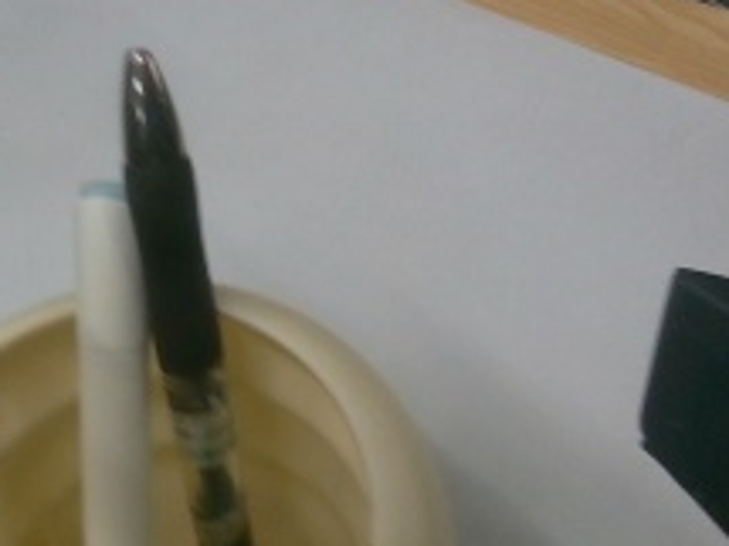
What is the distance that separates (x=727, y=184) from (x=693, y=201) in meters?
0.017

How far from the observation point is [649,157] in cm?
30.1

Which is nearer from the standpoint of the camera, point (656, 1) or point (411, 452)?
point (411, 452)

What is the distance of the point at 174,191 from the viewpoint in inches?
4.15

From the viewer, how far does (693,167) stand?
0.977ft

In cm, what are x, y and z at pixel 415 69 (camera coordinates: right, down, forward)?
(2.1, -9.1, 33.7)

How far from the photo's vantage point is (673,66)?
0.371 m

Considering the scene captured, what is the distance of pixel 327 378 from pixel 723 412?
0.059 metres

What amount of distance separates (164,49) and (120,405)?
0.269 m

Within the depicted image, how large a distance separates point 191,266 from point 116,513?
4.6 cm

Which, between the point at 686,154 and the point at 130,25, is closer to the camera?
the point at 686,154

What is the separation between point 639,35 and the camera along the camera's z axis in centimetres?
38.7

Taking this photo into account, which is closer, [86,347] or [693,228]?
[86,347]

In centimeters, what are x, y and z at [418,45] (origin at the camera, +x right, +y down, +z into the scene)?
(2.4, -10.5, 34.8)

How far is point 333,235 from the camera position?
10.75 inches

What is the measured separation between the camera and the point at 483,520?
0.684 ft

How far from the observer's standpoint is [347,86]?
329 mm

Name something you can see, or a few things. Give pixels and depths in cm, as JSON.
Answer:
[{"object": "black pen", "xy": [178, 296], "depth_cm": 11.5}, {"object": "white pen", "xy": [110, 398], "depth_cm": 12.0}]
